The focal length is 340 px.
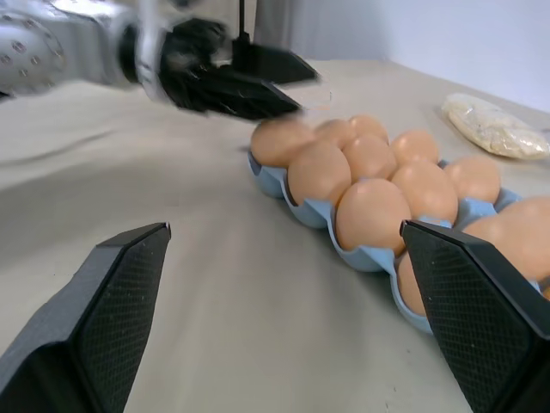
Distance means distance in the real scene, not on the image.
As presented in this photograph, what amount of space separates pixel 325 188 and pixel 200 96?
0.11m

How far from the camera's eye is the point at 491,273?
0.219 feet

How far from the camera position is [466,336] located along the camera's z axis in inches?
2.81

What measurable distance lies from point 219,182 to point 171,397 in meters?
0.17

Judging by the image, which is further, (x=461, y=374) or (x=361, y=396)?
(x=361, y=396)

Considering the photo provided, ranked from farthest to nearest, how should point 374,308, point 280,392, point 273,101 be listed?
1. point 273,101
2. point 374,308
3. point 280,392

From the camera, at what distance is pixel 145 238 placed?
8.5cm

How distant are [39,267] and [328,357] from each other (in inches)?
6.35

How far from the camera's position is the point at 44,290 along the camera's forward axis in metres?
0.17

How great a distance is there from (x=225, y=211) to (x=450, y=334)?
7.34 inches

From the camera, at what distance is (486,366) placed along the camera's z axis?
6.5 centimetres

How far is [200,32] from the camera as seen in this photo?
235mm

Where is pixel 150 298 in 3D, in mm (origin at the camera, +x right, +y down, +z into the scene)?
(-31, 24, 88)

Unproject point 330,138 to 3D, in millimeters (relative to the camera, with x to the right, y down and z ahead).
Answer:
(48, -54, 274)

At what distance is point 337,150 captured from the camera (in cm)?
23.1

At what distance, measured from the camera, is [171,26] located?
23.1cm

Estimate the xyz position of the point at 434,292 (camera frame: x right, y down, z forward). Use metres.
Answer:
(0.041, 0.022, 0.085)

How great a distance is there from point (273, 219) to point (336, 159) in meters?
0.06

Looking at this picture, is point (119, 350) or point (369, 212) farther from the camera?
point (369, 212)

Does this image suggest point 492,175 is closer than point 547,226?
No

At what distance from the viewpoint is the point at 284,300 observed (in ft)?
0.60

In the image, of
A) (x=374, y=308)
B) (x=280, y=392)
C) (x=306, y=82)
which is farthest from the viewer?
(x=306, y=82)

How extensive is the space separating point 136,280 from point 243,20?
41.87 inches
